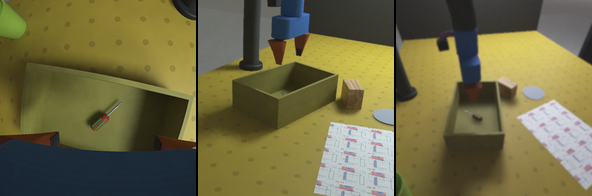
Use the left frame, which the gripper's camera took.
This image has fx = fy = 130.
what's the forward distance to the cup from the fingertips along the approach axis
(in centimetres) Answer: 5 cm
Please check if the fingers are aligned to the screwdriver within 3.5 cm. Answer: yep
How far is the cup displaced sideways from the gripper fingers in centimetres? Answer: left: 21 cm
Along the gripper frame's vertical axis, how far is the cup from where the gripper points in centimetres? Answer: up: 20 cm
